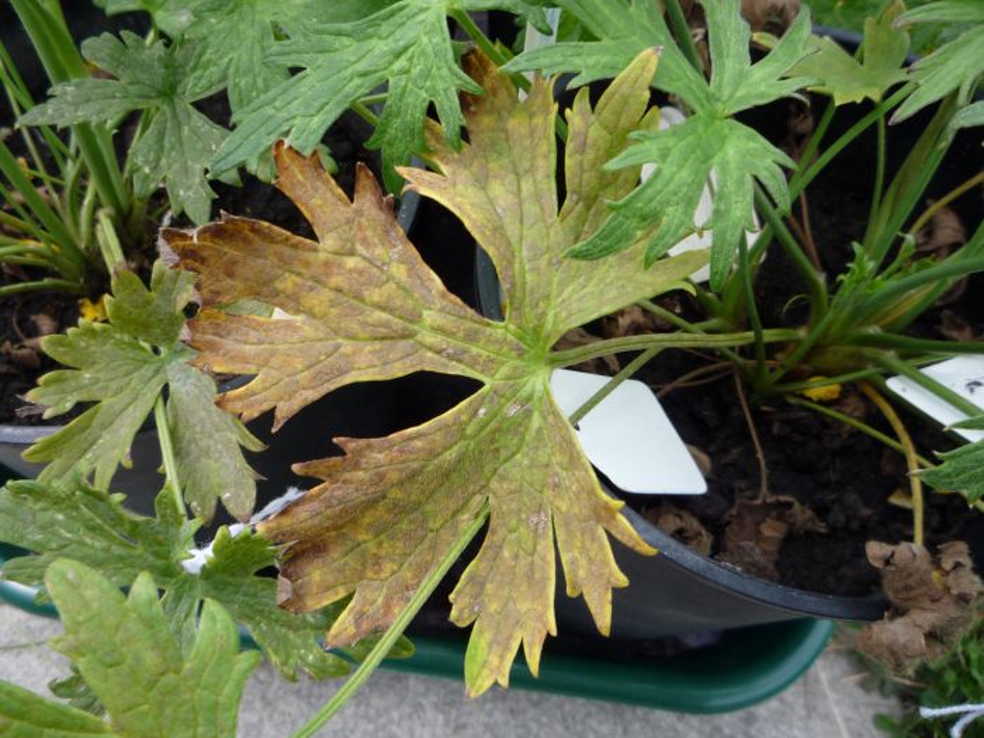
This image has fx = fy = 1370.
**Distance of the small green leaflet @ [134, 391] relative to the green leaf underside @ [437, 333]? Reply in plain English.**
7.4 cm or so.

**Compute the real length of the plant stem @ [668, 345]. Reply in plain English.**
Roughly 5.0 cm at its longest.

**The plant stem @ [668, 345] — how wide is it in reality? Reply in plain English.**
Looks like 0.3 cm.

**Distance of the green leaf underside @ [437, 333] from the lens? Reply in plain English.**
It's roughly 26.9 cm from the lens.

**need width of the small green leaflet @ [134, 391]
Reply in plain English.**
About 5.4 cm, judging by the image.

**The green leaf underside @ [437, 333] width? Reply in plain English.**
Around 9.6 cm, I'd say.

